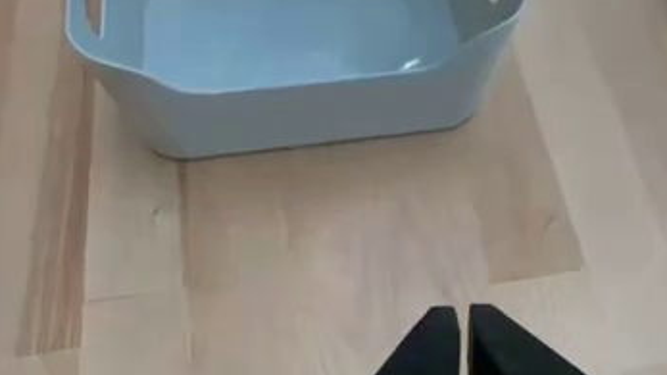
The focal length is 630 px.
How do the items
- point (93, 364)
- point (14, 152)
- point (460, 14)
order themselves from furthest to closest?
point (460, 14)
point (14, 152)
point (93, 364)

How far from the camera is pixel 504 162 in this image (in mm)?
320

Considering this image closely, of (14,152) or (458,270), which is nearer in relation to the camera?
(458,270)

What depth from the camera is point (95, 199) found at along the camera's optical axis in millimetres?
316

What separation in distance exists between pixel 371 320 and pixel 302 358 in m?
0.035

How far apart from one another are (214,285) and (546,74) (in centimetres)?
21.6

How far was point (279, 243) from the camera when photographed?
30.1 centimetres

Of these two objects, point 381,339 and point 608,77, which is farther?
point 608,77

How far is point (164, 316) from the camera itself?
285 millimetres

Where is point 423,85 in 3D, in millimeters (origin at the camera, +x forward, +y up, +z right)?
(288, 47, 42)

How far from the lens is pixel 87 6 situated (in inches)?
11.81

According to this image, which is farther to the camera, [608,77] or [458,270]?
[608,77]

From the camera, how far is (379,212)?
12.13 inches

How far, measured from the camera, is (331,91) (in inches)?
11.20

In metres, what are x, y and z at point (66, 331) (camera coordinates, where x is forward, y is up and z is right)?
(0.283, -0.064, -0.116)

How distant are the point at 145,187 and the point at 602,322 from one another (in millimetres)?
230

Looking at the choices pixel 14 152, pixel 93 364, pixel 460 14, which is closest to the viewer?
pixel 93 364

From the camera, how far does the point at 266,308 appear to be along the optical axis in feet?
0.934

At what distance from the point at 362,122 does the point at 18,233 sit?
0.171 meters

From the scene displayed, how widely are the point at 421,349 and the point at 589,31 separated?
1.107 ft

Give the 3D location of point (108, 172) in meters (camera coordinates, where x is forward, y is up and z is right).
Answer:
(0.324, 0.007, -0.111)

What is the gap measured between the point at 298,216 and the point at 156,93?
0.087 m

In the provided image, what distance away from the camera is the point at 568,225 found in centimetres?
30.1
